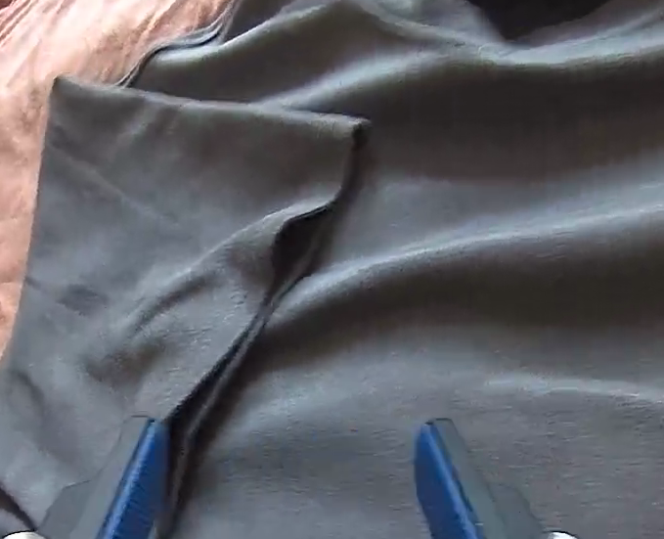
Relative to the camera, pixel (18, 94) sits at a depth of 380 millimetres.
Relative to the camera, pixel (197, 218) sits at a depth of 234 millimetres.
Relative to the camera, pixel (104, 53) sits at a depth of 342 millimetres.
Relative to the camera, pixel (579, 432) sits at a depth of 136 millimetres.
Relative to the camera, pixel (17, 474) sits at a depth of 213 millimetres.
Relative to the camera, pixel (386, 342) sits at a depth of 171 millimetres.
